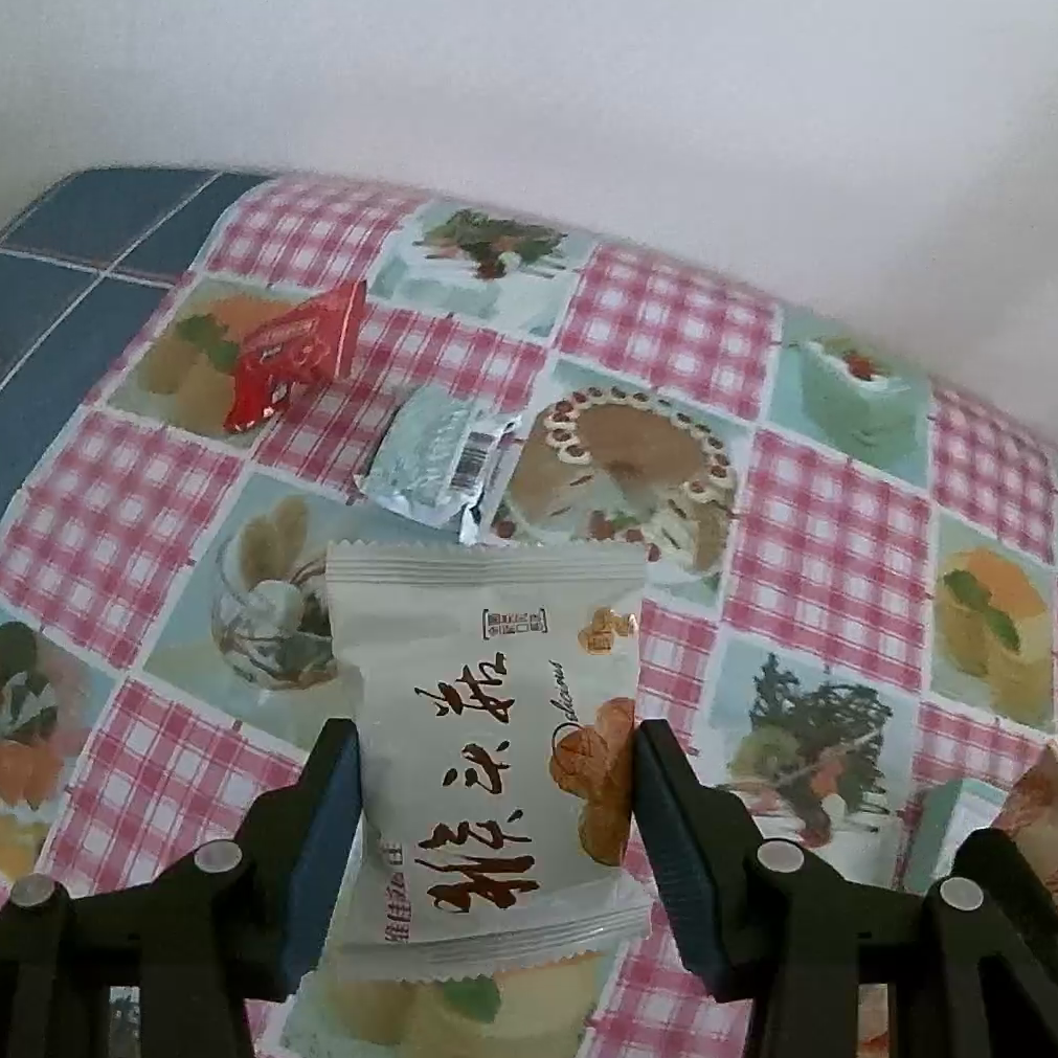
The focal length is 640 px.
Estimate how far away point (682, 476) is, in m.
0.32
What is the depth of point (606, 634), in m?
0.12
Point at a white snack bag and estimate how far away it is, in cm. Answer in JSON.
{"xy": [496, 666], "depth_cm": 11.7}
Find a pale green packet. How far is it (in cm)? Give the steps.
Location: (432, 463)
Edge pixels: (381, 440), (488, 479)
Size in pixels = sqrt((488 - 381)^2 + (479 - 440)^2) = 114 px
Physical size: about 5.3 cm
Depth = focal length * physical size / size in pixels = 640 * 5.3 / 114 = 29.8 cm
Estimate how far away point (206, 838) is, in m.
0.23
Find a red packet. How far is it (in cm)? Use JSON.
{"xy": [305, 344], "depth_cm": 28.2}
